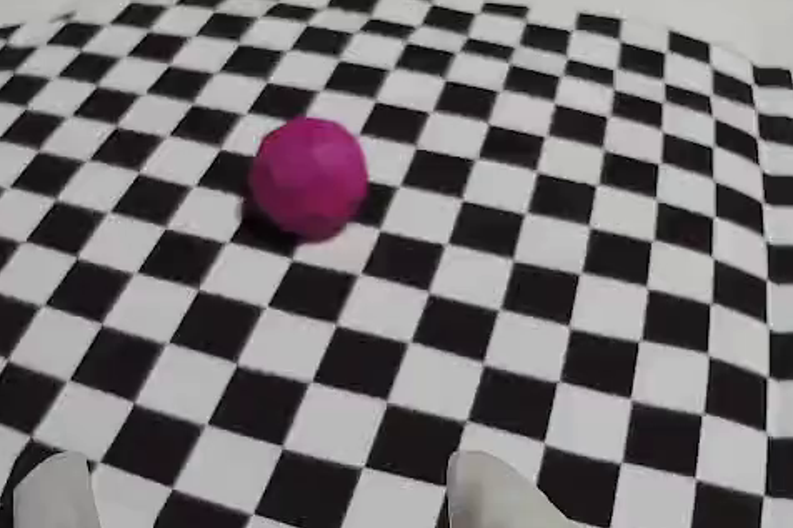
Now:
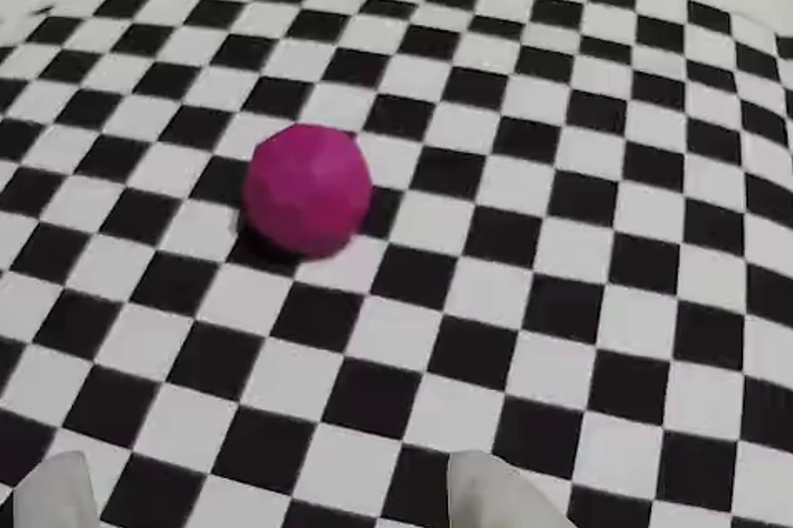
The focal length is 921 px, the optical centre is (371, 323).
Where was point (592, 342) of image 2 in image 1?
[566, 323]
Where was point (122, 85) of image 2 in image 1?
[138, 86]
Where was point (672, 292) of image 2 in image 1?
[643, 283]
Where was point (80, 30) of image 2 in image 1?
[99, 36]
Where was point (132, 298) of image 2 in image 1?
[141, 270]
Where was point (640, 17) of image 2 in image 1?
[624, 45]
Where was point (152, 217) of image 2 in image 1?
[162, 201]
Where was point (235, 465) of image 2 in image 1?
[231, 417]
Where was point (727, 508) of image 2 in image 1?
[692, 473]
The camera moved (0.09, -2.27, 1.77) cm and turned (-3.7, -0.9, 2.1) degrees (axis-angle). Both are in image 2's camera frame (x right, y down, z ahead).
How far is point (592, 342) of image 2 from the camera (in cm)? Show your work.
Match in image 1: (566, 323)
Lens distortion: small
Corrected for the turn = (566, 323) rotated by (3.7, 0.9, -2.1) degrees = (580, 256)
Shift in y = 256 - 342 = -86 px
Pixels from centre = 256 - 323 = -67 px
Depth = (focal length × move down - pixels from centre × move ahead) / shift = (921 × (-2.27) - (-67) × 1.77) / (-86) = (-2090.67 - (-118.59)) / (-86) = -1972.08 / (-86) = 22.9 cm
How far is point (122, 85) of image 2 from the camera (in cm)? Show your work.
Match in image 1: (138, 86)
Lens distortion: too large to triangulate
Depth ≈ 29.2 cm
